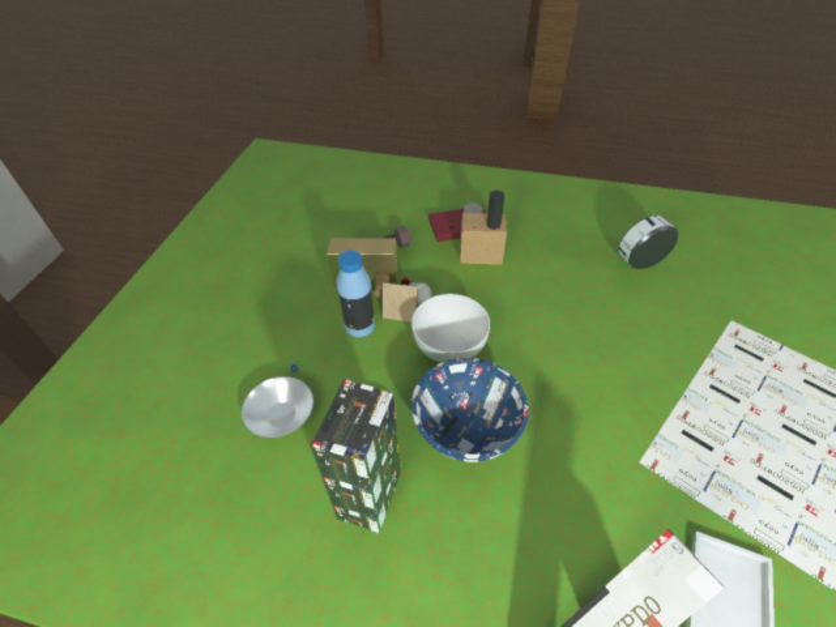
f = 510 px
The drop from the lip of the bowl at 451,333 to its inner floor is 5 centimeters.
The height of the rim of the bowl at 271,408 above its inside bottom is 2 centimeters.
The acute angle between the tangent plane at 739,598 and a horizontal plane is 0°.
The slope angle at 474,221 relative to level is 0°.
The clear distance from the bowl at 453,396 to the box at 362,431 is 3 centimeters.
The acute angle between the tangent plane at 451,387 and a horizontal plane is 56°.
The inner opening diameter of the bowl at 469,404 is 12 centimeters.
